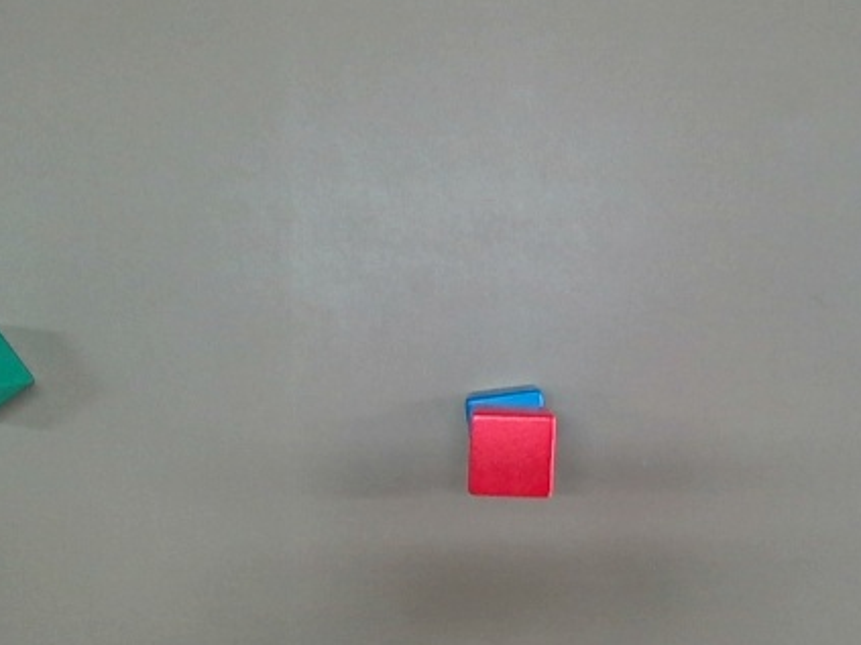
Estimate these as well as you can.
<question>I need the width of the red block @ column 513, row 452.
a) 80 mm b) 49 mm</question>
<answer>b</answer>
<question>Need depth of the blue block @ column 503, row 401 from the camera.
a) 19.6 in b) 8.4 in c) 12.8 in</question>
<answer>a</answer>
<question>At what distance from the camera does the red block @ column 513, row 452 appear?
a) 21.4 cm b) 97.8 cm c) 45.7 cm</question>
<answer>c</answer>
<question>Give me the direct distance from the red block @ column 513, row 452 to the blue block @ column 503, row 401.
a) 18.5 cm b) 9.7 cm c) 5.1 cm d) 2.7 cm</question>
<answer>c</answer>
